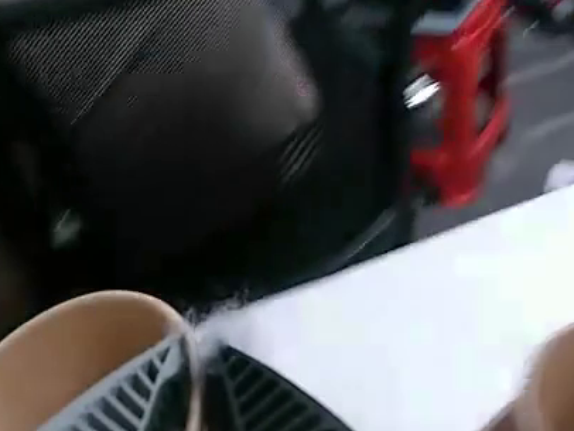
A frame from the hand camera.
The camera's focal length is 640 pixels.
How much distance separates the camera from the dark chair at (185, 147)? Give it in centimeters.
68.1 centimeters

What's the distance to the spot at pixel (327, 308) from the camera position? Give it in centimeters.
46.2 centimeters

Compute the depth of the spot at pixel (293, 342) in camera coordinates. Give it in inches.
17.6 inches

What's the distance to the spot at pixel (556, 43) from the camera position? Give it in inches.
68.3 inches

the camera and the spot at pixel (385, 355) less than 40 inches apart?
yes

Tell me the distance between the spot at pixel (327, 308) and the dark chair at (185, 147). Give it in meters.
0.293 meters

